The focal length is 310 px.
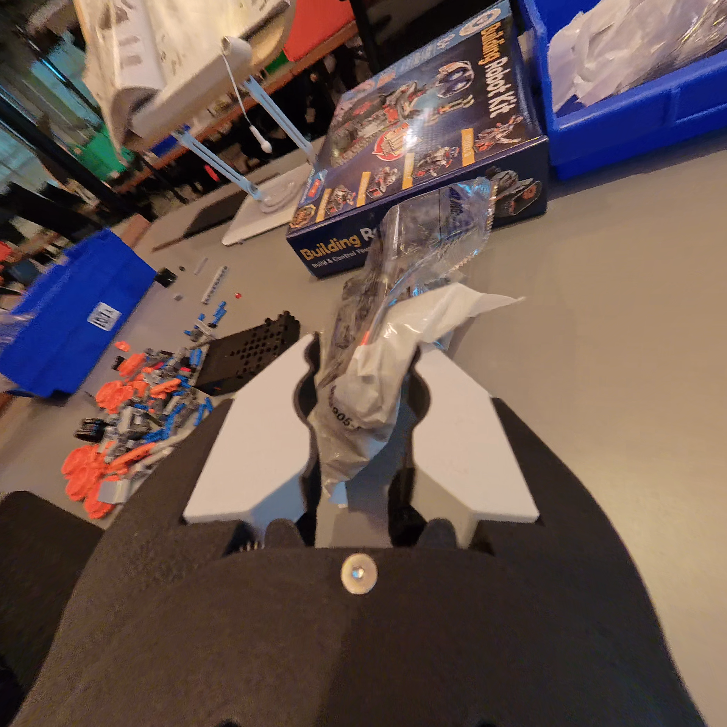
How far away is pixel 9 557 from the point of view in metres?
0.306

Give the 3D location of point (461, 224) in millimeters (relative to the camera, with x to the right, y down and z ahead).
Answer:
(41, -59, 130)

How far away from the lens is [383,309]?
0.124 metres

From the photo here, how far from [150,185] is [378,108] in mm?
2607

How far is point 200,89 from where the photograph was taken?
349 mm

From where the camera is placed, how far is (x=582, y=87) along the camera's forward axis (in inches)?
9.95

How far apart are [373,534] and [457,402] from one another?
129mm

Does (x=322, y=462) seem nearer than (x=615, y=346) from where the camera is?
Yes

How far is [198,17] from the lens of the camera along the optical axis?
325mm

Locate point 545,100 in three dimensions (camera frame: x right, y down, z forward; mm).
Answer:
(118, -170, 198)

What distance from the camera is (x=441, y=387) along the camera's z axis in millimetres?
97

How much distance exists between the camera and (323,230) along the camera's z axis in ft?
0.927

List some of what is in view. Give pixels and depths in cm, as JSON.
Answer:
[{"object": "kit box", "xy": [425, 138], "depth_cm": 26.7}, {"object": "white booklet stand", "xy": [267, 204], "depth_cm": 50.1}]

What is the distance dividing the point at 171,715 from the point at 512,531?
5.8 centimetres

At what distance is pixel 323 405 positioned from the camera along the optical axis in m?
0.137

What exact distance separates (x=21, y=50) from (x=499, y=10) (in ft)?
26.052

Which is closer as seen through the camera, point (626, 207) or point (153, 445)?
point (626, 207)

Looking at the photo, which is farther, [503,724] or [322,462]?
[322,462]
